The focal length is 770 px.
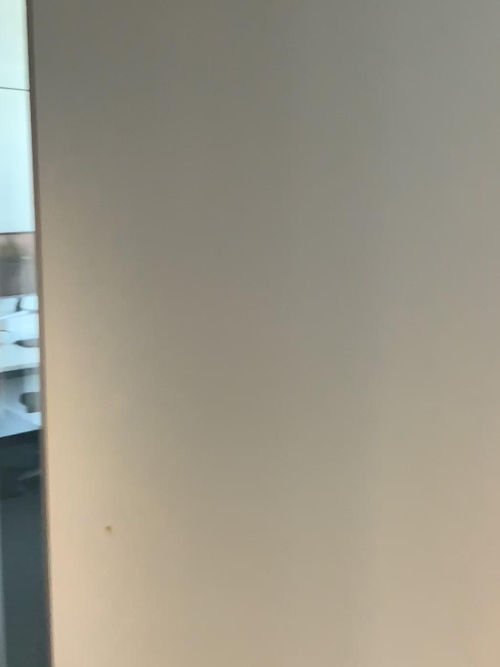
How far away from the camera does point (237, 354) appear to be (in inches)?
38.3

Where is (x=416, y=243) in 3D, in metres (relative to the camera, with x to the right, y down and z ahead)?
(0.16, -0.09, 0.74)

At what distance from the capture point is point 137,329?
114 cm

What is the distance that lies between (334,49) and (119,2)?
1.45ft

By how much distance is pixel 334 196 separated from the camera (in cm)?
82

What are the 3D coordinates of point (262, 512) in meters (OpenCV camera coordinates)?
(0.02, 0.22, 0.97)

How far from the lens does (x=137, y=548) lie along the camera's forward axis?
1.23 metres

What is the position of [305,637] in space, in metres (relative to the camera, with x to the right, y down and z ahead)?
(0.07, 0.37, 0.94)

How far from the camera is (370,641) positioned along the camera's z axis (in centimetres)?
86

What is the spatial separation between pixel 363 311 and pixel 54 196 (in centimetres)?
70

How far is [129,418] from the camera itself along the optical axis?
119cm

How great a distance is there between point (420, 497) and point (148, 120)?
631 millimetres

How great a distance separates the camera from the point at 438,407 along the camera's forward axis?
2.45ft

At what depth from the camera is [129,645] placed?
1291 mm

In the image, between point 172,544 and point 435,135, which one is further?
point 172,544

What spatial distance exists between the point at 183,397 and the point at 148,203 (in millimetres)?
279

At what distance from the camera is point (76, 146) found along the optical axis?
4.00 feet

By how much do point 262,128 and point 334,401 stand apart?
327mm

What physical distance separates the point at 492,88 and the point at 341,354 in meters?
0.31

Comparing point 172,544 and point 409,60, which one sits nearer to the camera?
point 409,60
